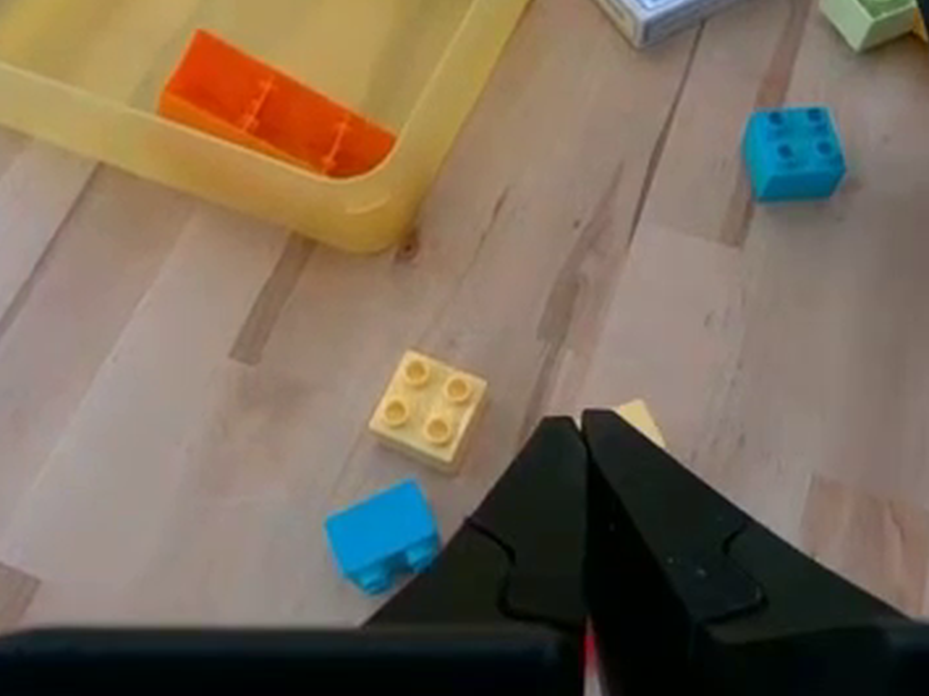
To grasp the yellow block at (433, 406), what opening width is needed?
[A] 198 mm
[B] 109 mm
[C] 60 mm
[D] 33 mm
[D]
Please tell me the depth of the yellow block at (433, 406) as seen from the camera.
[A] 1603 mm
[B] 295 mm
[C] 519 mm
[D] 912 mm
[B]
